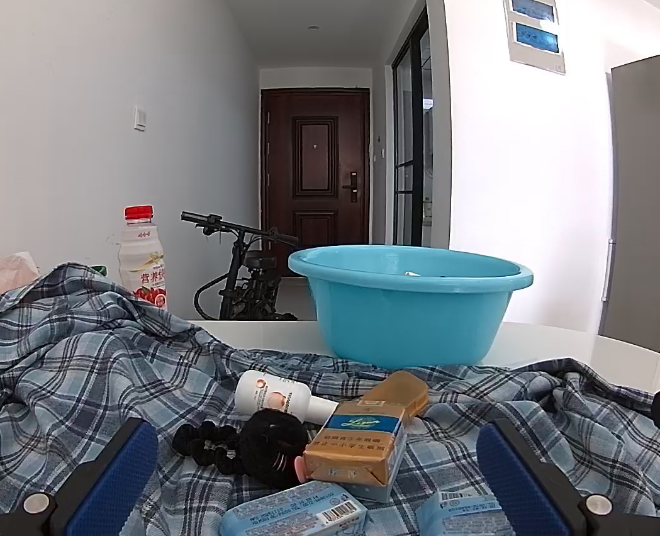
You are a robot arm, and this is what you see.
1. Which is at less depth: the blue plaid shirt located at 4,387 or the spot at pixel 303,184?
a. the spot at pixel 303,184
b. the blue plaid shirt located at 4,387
b
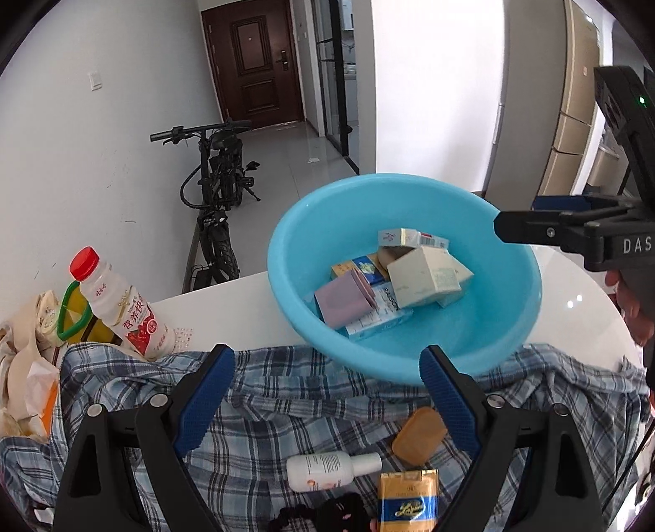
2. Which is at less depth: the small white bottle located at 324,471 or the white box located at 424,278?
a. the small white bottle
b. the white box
a
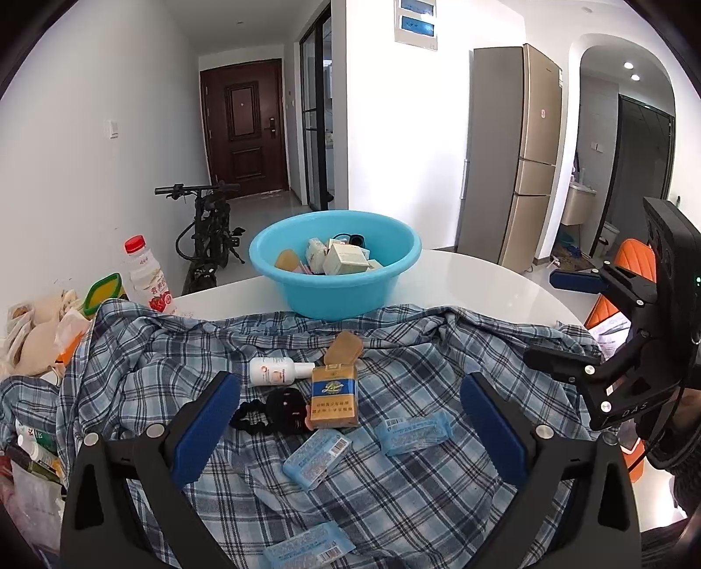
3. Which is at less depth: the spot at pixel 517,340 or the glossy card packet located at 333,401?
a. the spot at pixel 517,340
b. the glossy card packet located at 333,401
b
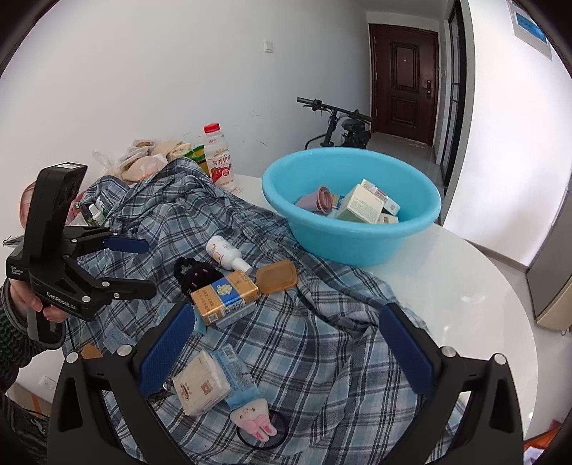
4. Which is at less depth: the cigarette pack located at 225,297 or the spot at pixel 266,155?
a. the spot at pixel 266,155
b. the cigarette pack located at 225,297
b
